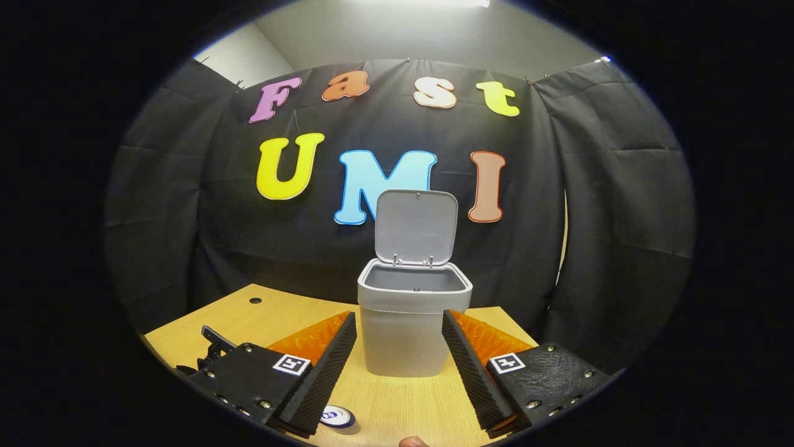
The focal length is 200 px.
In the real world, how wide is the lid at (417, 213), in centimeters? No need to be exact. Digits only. 19
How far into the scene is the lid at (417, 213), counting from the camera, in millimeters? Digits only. 450
